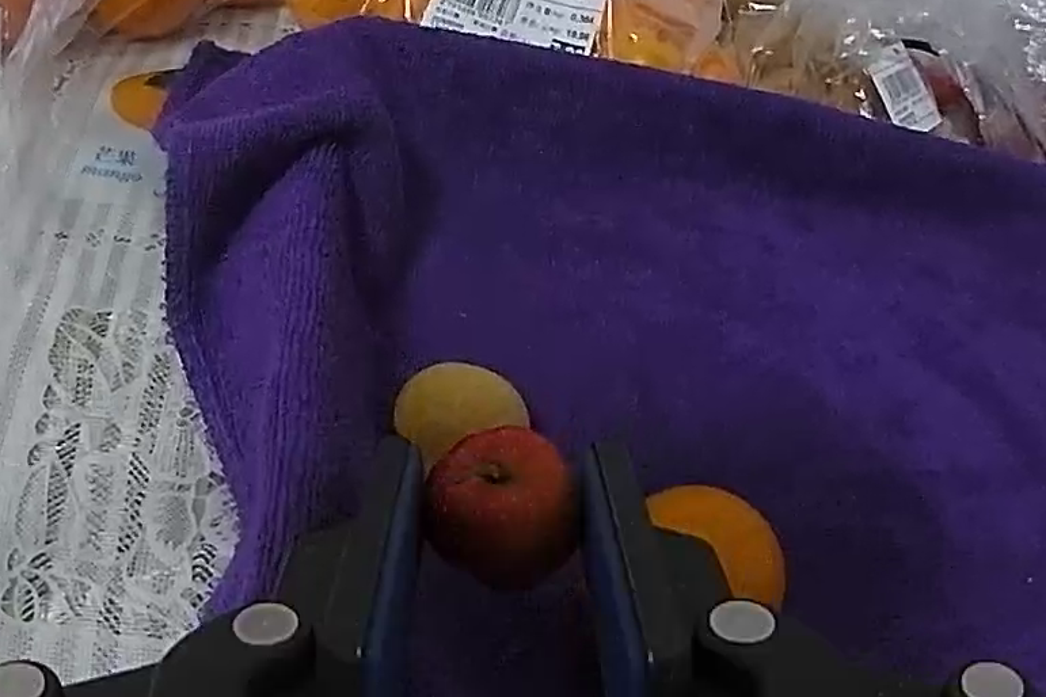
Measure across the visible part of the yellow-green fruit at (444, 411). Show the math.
Actual size: about 2.2 cm
Opposite edges: (397, 431), (509, 384)
Apparent size = sqrt((509 - 397)^2 + (431 - 384)^2) = 121 px
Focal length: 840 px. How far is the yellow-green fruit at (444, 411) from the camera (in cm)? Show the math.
Depth = focal length * actual size / apparent size = 840 * 2.2 / 121 = 15.3 cm
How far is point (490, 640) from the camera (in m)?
0.124
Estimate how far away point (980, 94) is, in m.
0.300
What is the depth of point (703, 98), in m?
0.243
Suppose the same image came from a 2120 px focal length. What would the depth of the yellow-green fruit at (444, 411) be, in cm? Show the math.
Depth = focal length * actual size / apparent size = 2120 * 2.2 / 121 = 38.5 cm
